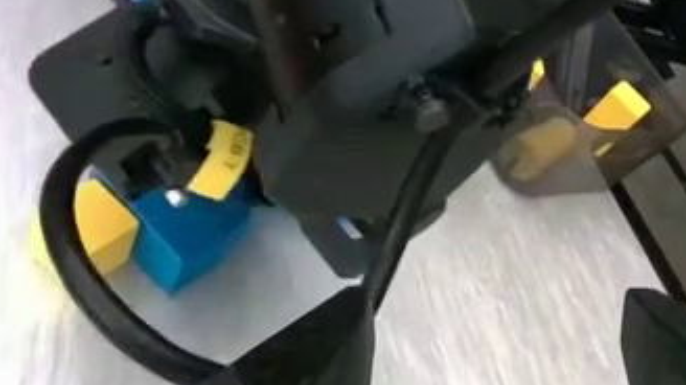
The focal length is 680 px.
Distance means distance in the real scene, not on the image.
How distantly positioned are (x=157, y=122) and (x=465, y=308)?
22.3 cm

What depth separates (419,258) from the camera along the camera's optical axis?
15.43 inches

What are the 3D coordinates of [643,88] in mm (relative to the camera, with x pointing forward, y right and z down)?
(503, 232, -80)

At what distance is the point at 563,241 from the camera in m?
0.456

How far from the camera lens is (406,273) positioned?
0.381 meters

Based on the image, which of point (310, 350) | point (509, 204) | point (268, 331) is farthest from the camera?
point (509, 204)

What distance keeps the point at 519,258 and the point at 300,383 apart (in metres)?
0.375

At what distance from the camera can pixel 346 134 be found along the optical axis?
0.154m

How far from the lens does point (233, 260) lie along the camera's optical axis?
0.342 metres

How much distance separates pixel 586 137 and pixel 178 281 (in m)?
0.280

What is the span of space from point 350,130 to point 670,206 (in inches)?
85.80

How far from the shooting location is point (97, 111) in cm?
22.2

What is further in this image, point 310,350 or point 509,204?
point 509,204

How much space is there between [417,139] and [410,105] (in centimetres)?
1.8

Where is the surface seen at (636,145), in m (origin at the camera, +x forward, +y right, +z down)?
(0.478, 0.216, -0.035)

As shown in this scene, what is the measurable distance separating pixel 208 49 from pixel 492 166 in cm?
28.7

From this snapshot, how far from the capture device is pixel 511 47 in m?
0.134

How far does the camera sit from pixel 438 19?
133 mm

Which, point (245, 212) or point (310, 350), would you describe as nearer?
point (310, 350)

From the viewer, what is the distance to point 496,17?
0.437ft

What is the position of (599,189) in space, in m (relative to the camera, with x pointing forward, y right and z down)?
(0.508, 0.199, -0.003)

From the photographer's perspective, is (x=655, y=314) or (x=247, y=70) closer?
(x=655, y=314)

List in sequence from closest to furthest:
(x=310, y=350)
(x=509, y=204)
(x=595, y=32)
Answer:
(x=310, y=350)
(x=509, y=204)
(x=595, y=32)
